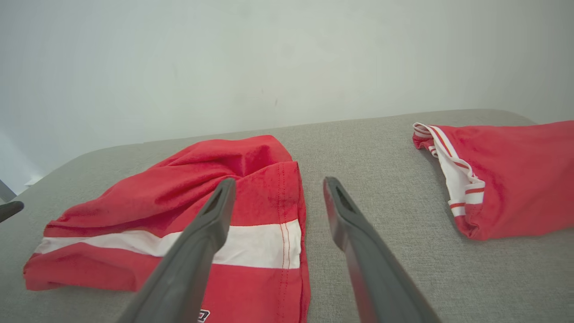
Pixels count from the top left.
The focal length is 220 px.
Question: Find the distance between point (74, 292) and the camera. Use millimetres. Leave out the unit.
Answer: 220

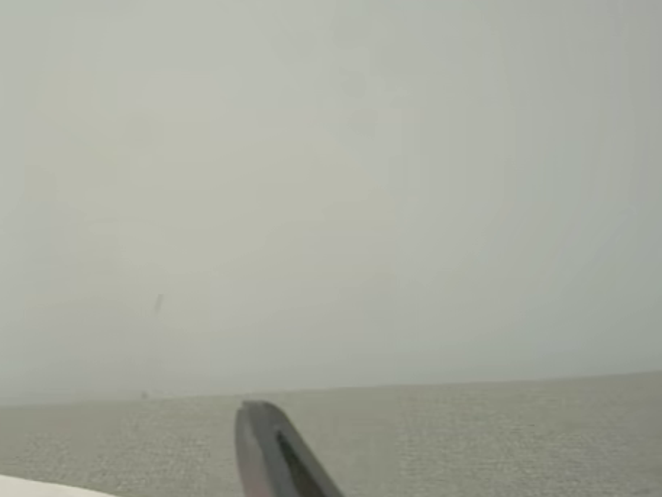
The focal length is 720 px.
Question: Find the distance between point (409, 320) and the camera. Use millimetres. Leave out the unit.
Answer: 608

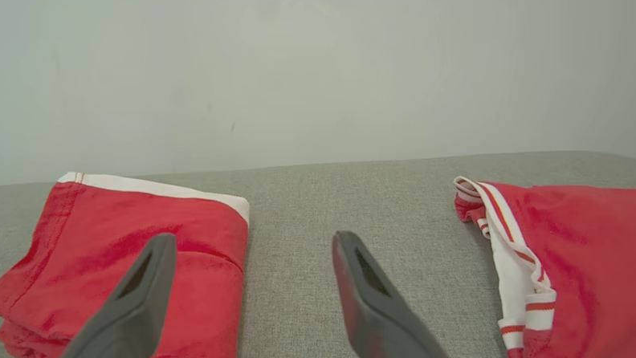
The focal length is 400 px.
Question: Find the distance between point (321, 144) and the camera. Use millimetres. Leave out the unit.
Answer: 663

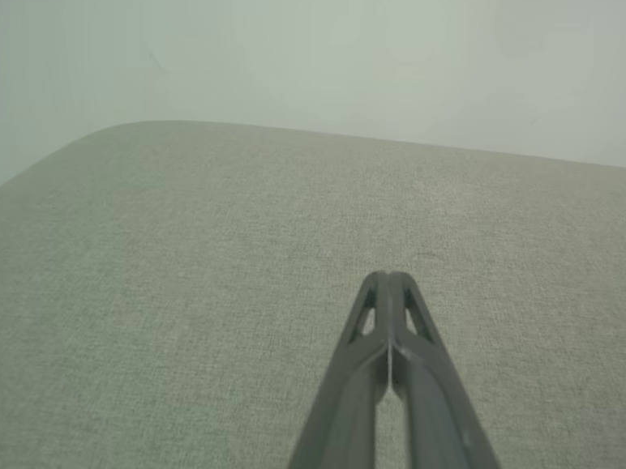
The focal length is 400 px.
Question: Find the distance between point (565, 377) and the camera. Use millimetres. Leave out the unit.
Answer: 180

